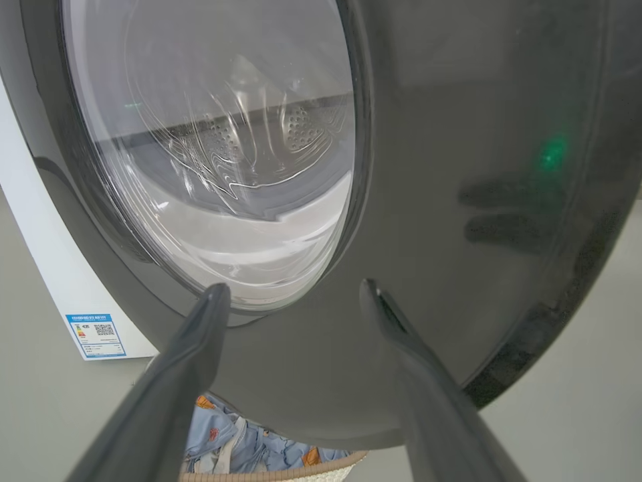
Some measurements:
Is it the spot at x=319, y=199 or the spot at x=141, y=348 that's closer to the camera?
The spot at x=319, y=199
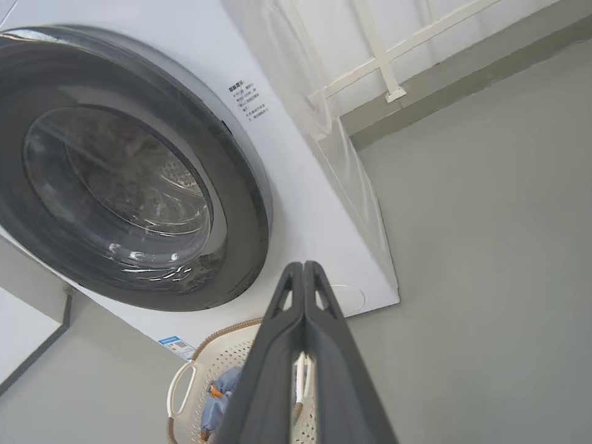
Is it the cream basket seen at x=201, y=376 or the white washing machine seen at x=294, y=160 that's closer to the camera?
The white washing machine
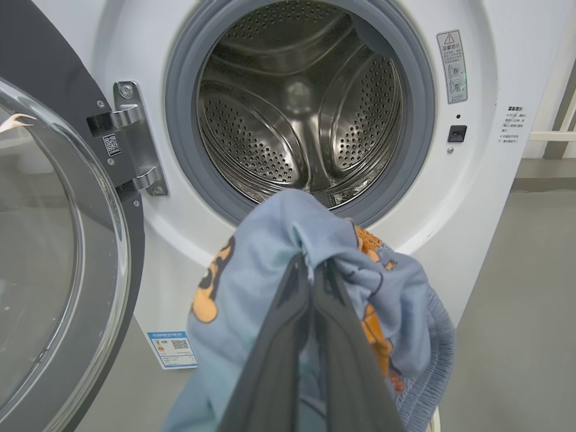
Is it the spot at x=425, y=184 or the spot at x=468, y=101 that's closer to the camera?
The spot at x=468, y=101
